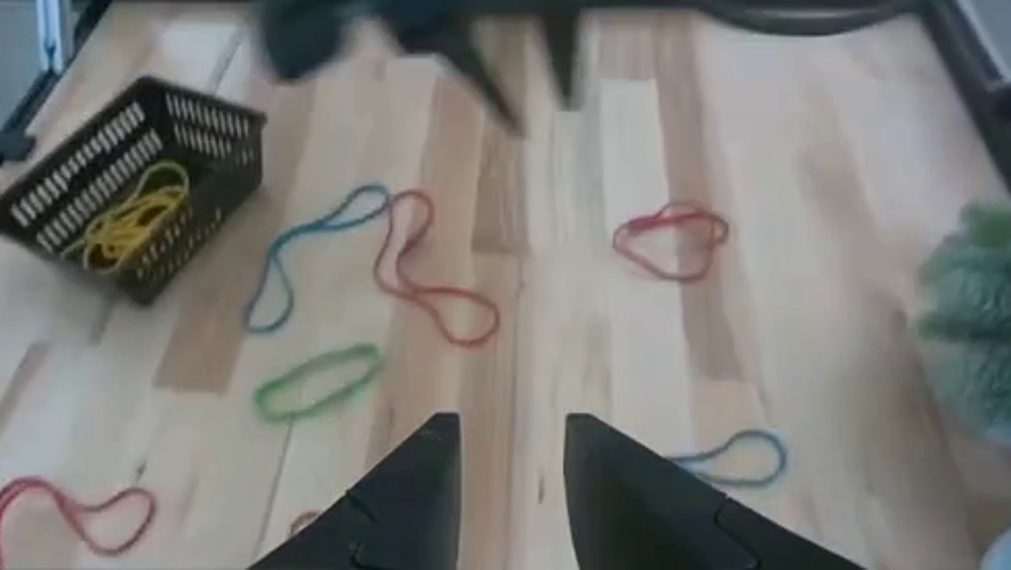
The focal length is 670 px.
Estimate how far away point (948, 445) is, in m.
0.35
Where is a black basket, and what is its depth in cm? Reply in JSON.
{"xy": [166, 122], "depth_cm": 48.2}
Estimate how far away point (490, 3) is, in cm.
25.6
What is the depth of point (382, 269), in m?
0.43
